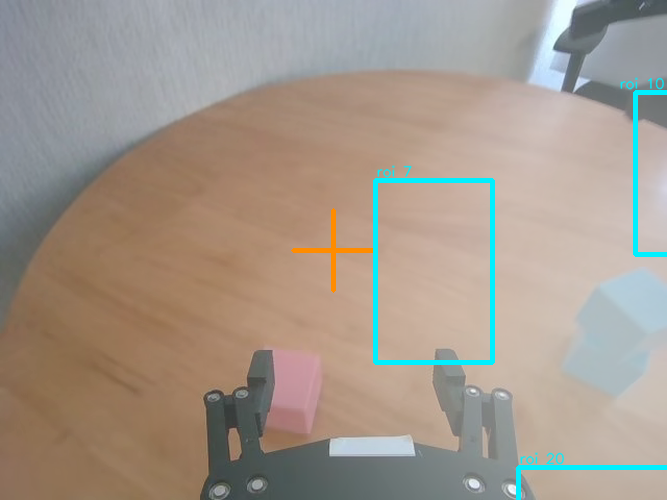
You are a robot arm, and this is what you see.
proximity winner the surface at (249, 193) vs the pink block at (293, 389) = pink block at (293, 389)
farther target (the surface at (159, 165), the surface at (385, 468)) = surface at (159, 165)
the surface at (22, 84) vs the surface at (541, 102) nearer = surface at (22, 84)
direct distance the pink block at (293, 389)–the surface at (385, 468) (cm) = 10
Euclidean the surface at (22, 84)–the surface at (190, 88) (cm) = 15
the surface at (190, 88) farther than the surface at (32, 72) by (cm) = 11
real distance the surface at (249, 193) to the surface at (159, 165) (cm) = 10
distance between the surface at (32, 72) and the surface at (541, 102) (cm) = 49
